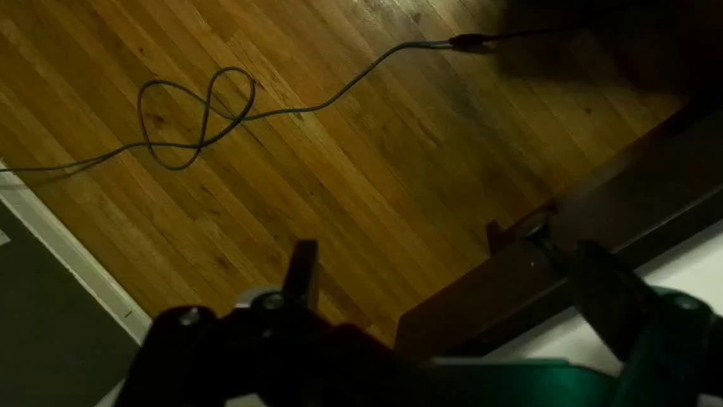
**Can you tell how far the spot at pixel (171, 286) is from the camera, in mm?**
about 1663 mm

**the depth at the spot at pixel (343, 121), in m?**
about 1.376 m

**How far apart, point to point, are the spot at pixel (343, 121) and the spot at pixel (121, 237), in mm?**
about 919 mm

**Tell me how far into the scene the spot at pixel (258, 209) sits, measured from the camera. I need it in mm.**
about 1510 mm

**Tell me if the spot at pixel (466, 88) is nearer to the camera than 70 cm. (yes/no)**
no

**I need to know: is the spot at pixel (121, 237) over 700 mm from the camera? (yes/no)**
yes

